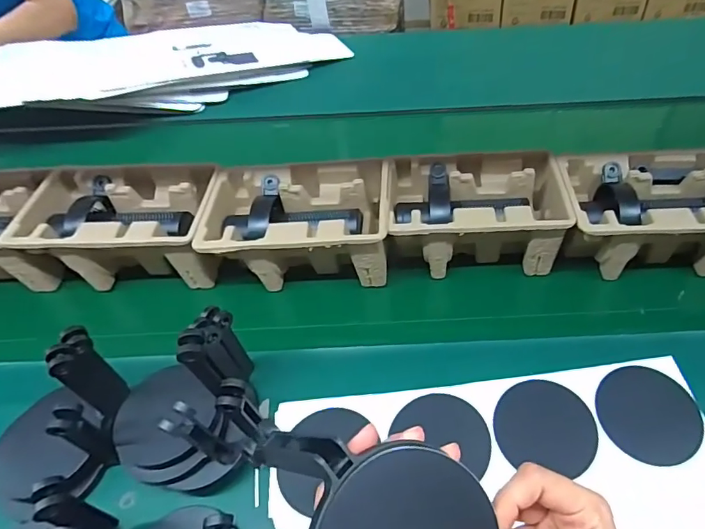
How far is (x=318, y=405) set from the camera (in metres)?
0.490

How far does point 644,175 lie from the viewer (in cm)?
54.7

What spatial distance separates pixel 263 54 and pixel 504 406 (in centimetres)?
90.5

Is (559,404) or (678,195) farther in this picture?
(678,195)

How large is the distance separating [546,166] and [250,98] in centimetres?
67.0

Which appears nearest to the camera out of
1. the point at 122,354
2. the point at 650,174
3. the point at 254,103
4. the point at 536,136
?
the point at 650,174

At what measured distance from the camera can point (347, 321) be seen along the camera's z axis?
681 mm

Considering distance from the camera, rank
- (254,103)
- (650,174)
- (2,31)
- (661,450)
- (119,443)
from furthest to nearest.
1. (2,31)
2. (254,103)
3. (650,174)
4. (119,443)
5. (661,450)

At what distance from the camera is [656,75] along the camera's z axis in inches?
44.55

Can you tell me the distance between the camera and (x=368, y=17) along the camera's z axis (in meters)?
1.782

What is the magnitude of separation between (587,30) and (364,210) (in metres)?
1.118

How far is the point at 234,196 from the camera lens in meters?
0.655

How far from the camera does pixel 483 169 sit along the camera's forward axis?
615mm

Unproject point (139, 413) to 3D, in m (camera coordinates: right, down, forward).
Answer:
(-0.210, 0.149, 0.511)

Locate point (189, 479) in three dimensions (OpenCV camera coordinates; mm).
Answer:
(-147, 199, 466)

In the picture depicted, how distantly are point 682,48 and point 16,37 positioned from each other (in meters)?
1.584

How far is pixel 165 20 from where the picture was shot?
6.189 ft

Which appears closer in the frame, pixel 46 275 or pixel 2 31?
pixel 46 275

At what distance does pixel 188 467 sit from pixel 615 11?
6.421 ft

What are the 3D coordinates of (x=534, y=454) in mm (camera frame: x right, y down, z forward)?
(163, 169, 402)

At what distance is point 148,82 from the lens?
0.936 m

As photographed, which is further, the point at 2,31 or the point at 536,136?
the point at 536,136

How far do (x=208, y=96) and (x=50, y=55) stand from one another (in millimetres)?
353
